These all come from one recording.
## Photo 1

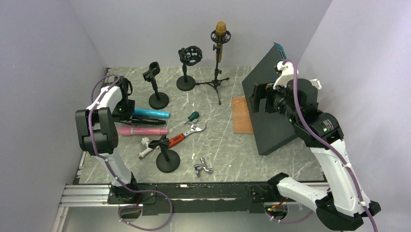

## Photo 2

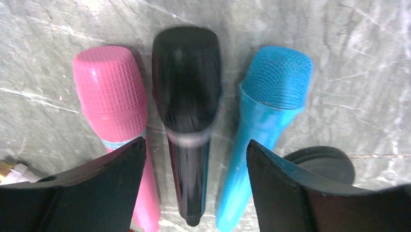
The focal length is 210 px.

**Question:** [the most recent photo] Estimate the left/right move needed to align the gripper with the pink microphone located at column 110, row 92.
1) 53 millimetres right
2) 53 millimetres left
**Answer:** 2)

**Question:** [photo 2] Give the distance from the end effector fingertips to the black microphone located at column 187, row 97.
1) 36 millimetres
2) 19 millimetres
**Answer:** 1)

